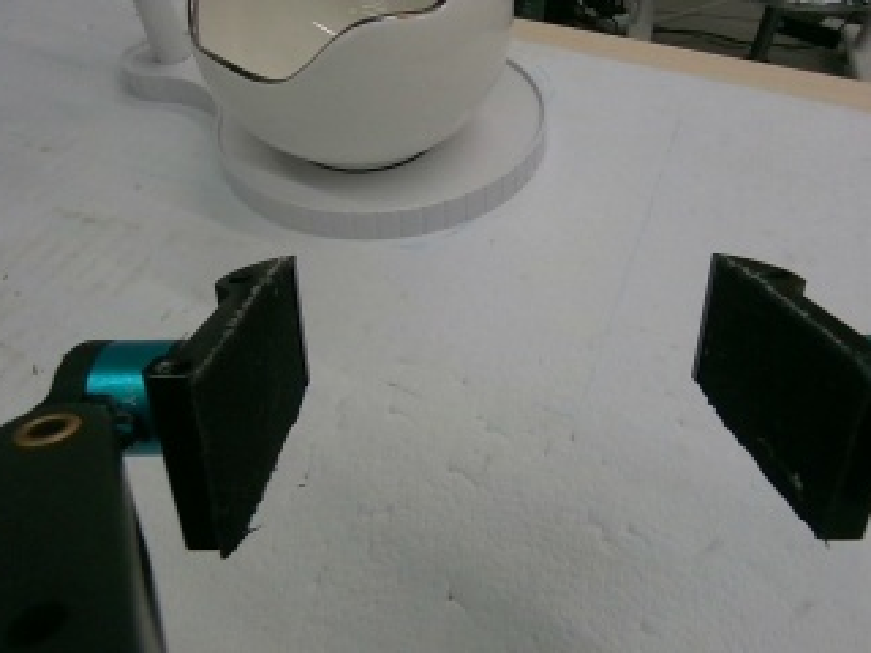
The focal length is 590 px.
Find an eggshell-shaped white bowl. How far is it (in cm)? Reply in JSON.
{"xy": [387, 88], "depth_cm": 21.4}
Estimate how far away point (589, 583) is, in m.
0.165
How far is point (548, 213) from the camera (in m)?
0.268
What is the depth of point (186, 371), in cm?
7.3
